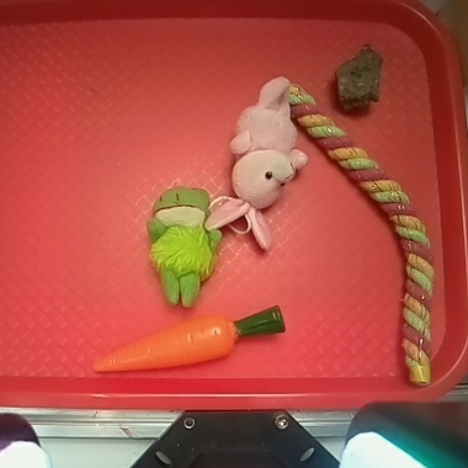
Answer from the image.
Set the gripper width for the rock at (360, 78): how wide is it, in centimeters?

Probably around 3.2 centimeters.

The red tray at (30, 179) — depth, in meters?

Looks like 0.289 meters.

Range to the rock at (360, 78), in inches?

That's 10.9 inches.

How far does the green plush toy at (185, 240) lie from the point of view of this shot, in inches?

10.0 inches from the camera.

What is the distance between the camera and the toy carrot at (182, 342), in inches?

Roughly 10.2 inches from the viewpoint.

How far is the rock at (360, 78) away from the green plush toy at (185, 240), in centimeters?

I'd say 17.3 centimeters.

